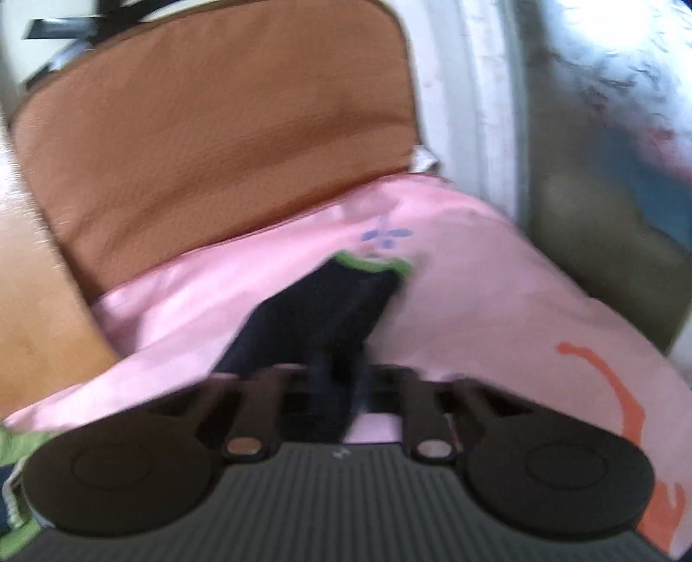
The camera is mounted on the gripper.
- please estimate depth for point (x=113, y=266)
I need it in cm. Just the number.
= 19
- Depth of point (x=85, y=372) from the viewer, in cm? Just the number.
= 22
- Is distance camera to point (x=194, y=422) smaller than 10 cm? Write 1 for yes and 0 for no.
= 1
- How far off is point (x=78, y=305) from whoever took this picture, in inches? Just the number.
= 7
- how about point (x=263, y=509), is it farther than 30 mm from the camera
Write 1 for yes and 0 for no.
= 1
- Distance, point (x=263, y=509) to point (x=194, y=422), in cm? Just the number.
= 3
